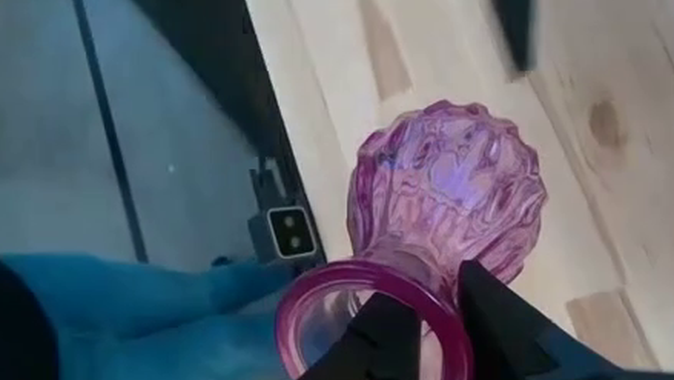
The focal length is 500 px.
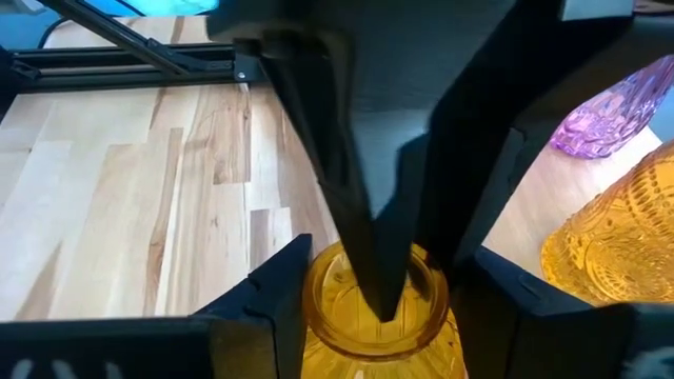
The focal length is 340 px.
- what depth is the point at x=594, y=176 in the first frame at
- 31.3 centimetres
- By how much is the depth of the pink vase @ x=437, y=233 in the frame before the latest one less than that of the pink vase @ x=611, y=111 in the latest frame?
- 11.1 centimetres
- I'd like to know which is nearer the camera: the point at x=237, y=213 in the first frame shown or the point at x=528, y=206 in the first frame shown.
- The point at x=528, y=206 in the first frame shown
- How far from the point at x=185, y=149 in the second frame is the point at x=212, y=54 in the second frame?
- 16.7 centimetres
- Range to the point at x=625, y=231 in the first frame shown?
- 30.2 centimetres
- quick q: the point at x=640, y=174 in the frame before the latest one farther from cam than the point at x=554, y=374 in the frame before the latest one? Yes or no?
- Yes
